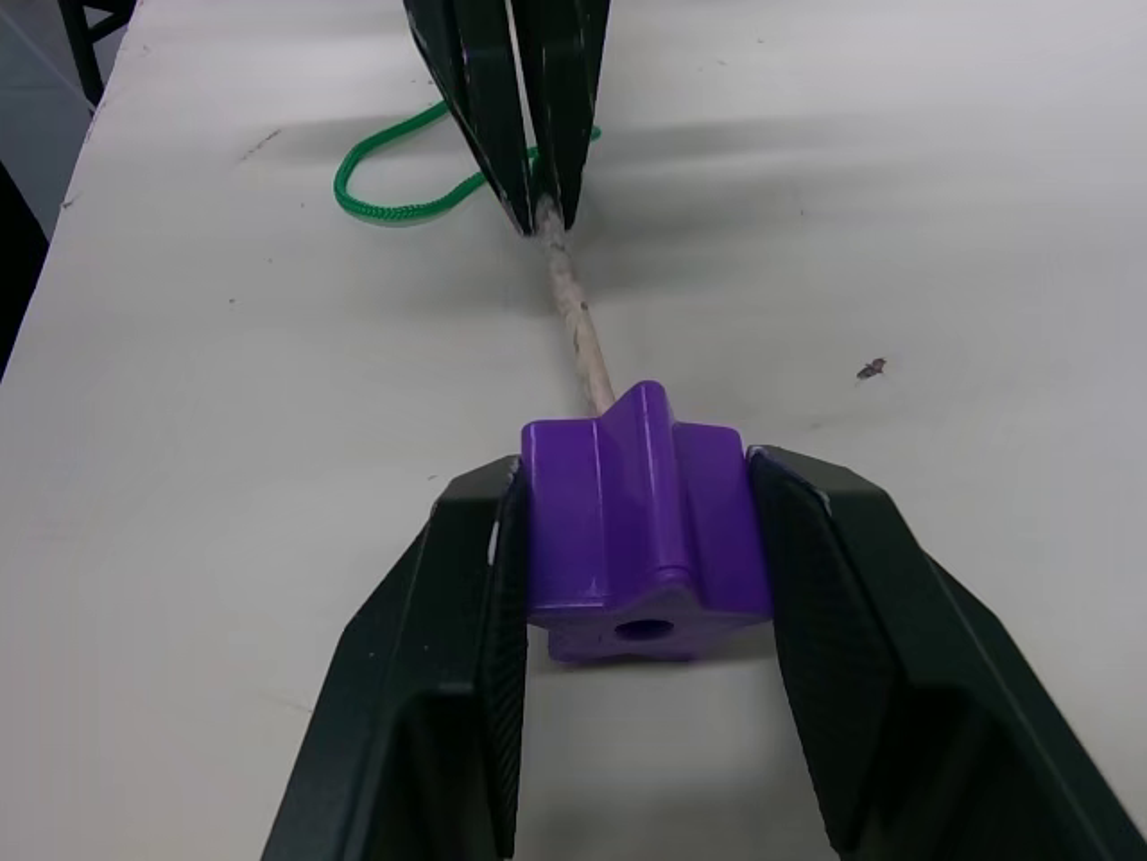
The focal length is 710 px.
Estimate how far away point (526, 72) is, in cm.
12.1
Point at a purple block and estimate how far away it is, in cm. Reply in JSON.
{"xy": [647, 555], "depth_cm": 7.9}
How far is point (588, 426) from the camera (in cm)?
9.7
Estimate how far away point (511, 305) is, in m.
0.137
